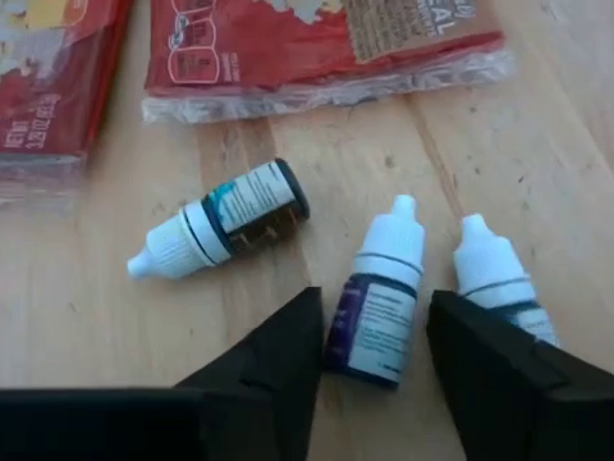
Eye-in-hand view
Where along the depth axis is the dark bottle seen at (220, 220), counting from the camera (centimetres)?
9.9 cm
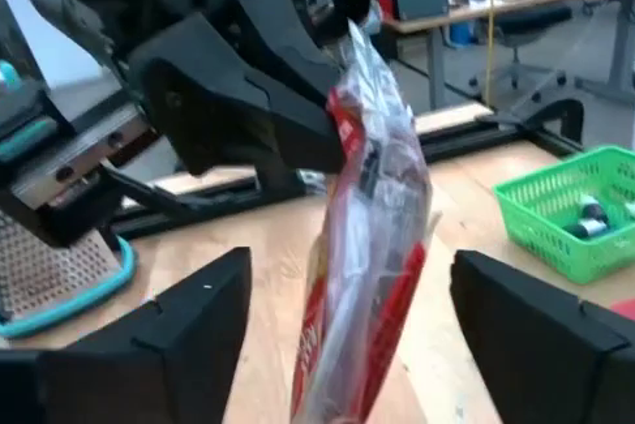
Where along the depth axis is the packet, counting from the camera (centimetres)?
8.7 cm
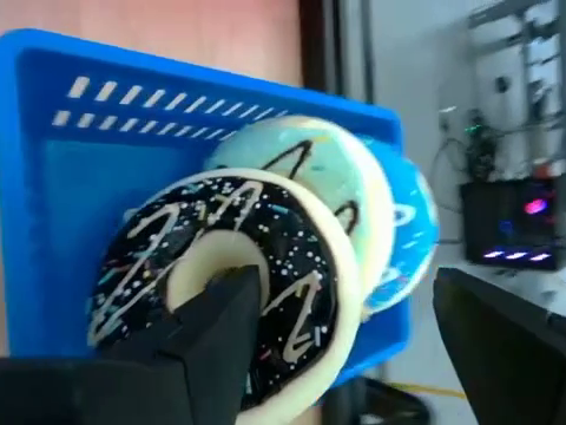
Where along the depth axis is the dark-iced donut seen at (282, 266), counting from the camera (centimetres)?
10.5 cm
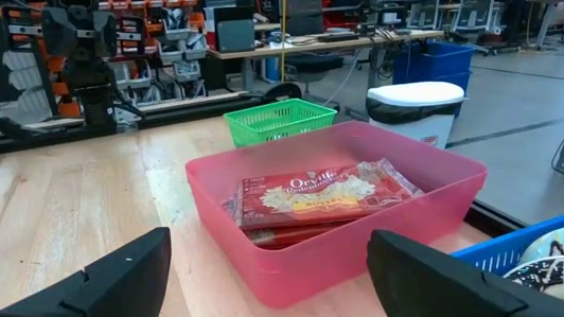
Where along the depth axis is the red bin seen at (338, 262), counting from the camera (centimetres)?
27.6 cm
